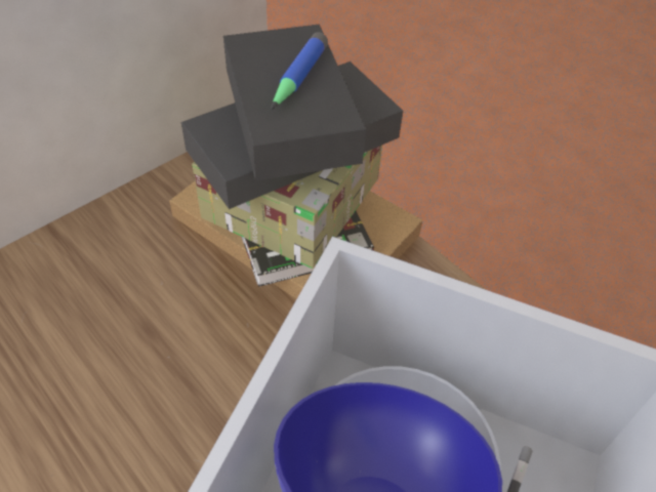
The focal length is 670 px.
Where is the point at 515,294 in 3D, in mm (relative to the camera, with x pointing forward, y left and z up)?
(1712, -474, -124)

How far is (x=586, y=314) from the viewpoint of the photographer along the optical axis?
1.681 m

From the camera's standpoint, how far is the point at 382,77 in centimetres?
227.5

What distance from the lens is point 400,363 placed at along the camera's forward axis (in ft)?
2.203

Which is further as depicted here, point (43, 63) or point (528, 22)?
point (528, 22)

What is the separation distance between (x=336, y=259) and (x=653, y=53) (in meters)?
2.267

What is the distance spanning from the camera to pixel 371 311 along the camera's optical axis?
2.054 feet

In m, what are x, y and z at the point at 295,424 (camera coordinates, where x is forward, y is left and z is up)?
(0.508, 0.025, -0.136)

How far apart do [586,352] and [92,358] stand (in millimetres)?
479

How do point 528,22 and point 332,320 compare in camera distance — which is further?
point 528,22

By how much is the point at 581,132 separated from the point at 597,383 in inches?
67.76

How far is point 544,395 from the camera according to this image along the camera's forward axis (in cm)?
61.0

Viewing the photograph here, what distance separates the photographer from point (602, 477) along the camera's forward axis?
2.007ft

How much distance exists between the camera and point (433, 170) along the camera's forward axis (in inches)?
78.43

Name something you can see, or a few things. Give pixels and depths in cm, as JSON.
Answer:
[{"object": "marker", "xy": [300, 67], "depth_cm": 63.8}, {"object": "box", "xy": [302, 117], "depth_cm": 61.6}]

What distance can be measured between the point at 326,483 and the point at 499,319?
0.193 metres

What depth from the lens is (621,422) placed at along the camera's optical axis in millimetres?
593

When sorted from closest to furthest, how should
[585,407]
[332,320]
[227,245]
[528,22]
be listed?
[585,407]
[332,320]
[227,245]
[528,22]
